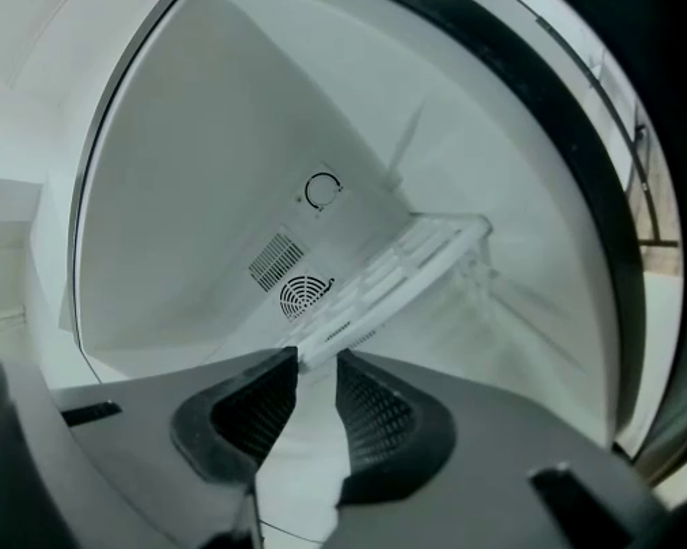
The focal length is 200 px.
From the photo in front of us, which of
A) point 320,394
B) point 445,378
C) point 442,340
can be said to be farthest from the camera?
point 320,394

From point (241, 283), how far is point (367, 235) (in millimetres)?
197

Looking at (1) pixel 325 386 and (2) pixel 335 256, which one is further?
(1) pixel 325 386

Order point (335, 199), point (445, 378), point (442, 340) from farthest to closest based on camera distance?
point (442, 340) → point (335, 199) → point (445, 378)

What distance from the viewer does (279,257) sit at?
0.264 metres

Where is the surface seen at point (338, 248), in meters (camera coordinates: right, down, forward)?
(-0.006, -0.032, 0.249)

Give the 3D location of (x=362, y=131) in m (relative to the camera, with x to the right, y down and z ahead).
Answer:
(0.012, -0.075, 0.094)

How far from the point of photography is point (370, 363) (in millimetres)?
92

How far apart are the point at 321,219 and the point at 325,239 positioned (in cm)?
2.6

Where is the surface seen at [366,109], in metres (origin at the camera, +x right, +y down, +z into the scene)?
(0.012, -0.069, 0.071)

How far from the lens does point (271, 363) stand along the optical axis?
8.8 centimetres

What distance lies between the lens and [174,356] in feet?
0.739

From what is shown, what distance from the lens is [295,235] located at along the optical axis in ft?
0.827

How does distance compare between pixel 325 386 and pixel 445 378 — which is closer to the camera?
pixel 445 378

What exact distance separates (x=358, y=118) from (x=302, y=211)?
0.167m

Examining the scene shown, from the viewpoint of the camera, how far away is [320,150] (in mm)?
201

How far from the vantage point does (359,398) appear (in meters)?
0.090

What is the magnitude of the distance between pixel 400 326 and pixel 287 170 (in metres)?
0.241

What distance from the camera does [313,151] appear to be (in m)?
0.200

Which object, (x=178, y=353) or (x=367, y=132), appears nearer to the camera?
(x=367, y=132)

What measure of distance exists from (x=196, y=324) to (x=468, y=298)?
40.0 centimetres

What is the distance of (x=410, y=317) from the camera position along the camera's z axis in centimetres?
27.0

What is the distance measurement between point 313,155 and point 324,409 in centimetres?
38.4
